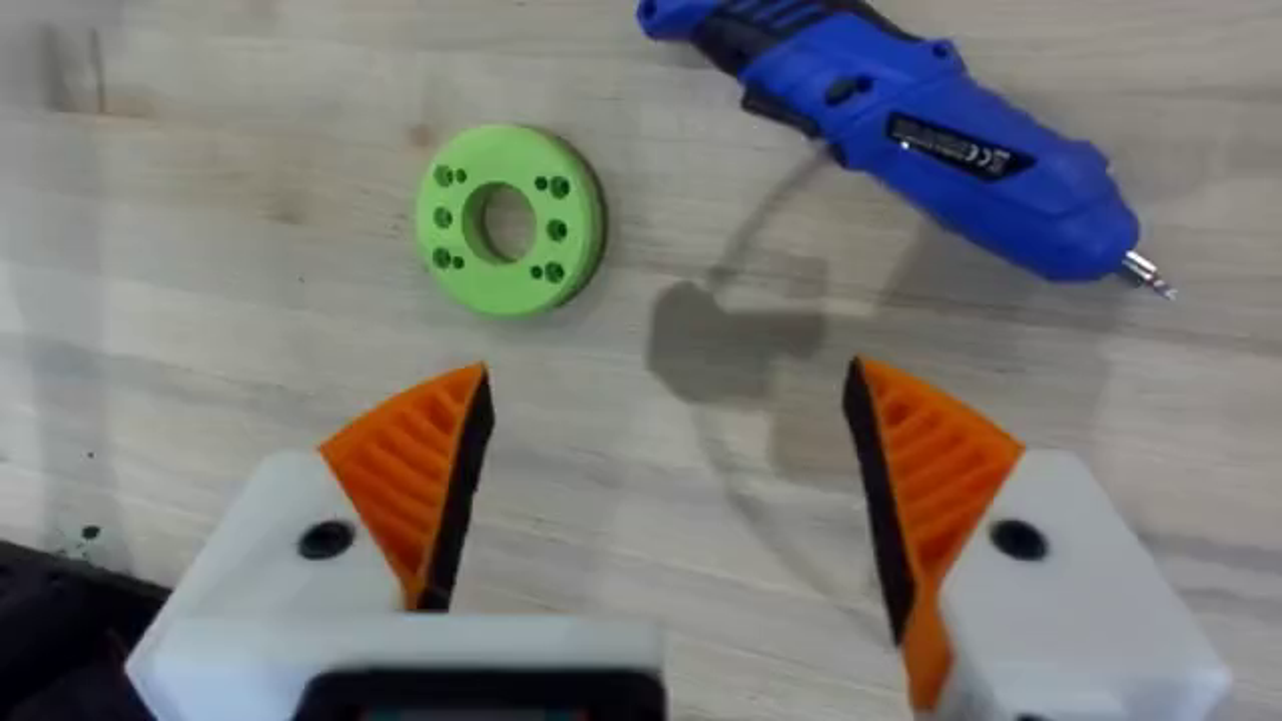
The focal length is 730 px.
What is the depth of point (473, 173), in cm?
33.9
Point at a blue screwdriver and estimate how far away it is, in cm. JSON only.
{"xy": [870, 87], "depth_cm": 25.8}
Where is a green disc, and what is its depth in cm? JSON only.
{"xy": [495, 157], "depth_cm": 33.5}
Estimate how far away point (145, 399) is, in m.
0.447
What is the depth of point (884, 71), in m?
0.257
